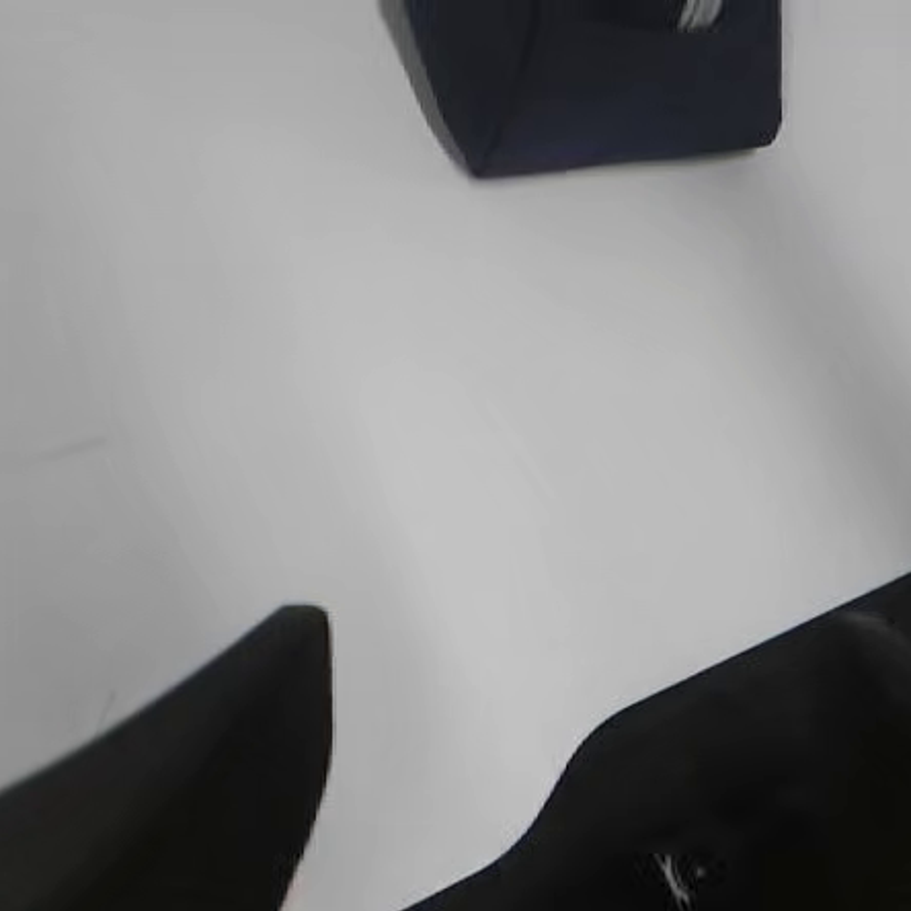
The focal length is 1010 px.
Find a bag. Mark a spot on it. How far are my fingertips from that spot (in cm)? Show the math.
Where the fingertips would meet: pixel (585, 725), depth ≈ 12.0 cm
Bag: pixel (546, 83), depth ≈ 36.1 cm
Ahead = object depth - fingertip depth = 36.1 - 12.0 = 24.1 cm
Right of the fingertips ≈ -0.9 cm
Down from the fingertips ≈ -16.6 cm
Distance = √(ahead² + right² + down²) = √(24.1² + (-0.9)² + (-16.6)²) = 29.3 cm
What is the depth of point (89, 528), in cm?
34.4
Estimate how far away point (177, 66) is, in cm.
41.4
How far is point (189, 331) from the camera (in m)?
0.374
